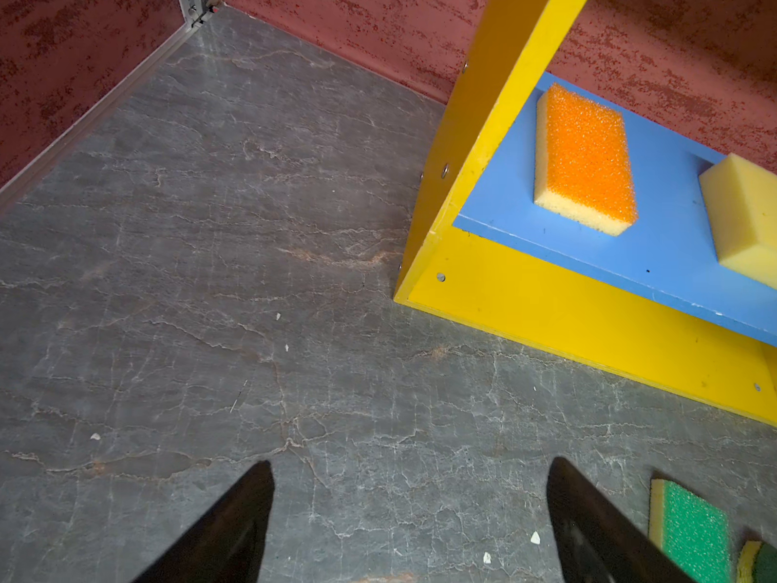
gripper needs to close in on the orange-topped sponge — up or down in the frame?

Up

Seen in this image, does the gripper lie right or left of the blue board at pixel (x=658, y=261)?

Left

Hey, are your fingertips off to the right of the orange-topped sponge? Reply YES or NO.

NO

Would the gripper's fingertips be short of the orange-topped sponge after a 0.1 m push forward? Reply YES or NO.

YES

